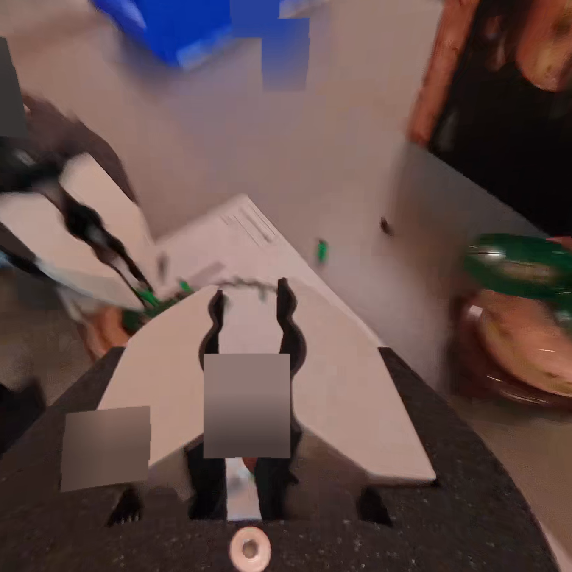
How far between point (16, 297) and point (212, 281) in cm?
16.9

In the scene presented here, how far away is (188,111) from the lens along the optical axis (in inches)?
15.18

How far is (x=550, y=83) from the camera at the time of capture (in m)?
0.230

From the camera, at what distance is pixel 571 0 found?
8.12 inches

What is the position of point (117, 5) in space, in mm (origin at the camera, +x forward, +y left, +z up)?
(408, 199, 322)

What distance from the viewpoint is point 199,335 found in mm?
95

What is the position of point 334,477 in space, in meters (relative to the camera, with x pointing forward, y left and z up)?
(0.063, -0.009, -0.037)

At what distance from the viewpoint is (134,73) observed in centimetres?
43.4

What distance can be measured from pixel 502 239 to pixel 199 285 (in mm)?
194

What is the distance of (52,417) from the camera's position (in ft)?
0.218

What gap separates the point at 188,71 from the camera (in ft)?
1.397

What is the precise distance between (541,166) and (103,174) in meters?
0.286

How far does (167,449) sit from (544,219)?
306 mm

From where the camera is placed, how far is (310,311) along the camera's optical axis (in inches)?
4.32

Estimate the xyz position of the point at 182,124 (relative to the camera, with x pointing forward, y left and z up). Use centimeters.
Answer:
(37.4, 11.4, 17.1)

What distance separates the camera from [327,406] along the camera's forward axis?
7.6cm

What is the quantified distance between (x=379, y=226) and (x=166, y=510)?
0.267m
